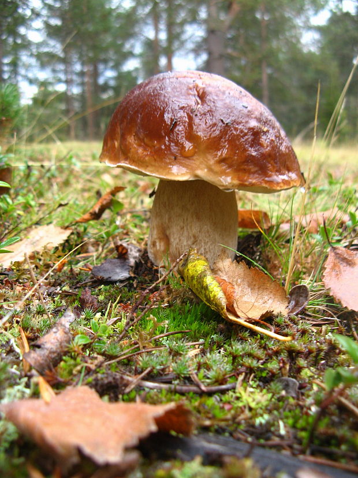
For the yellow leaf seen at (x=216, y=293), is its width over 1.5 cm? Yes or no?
yes

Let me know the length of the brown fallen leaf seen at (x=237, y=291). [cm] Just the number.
6.9

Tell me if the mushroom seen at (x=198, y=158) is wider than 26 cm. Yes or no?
no

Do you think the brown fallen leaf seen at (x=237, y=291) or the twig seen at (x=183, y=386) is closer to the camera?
twig

